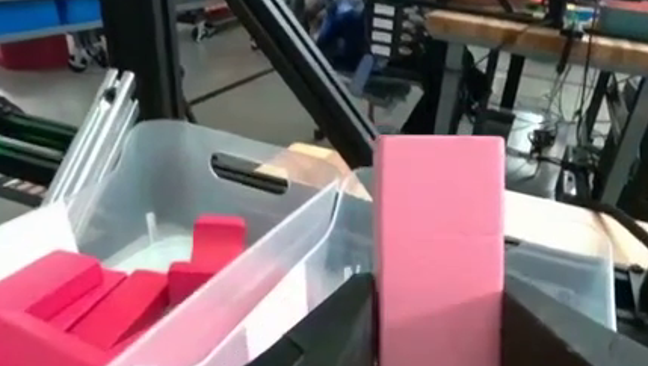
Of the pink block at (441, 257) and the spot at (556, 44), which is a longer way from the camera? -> spot at (556, 44)
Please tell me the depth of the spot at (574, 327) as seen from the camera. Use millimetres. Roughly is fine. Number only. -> 72
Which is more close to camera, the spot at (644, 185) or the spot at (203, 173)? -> spot at (644, 185)
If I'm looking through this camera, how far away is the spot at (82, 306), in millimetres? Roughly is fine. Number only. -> 257
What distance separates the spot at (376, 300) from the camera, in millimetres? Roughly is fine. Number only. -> 94
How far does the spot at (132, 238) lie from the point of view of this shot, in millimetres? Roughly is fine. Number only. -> 331
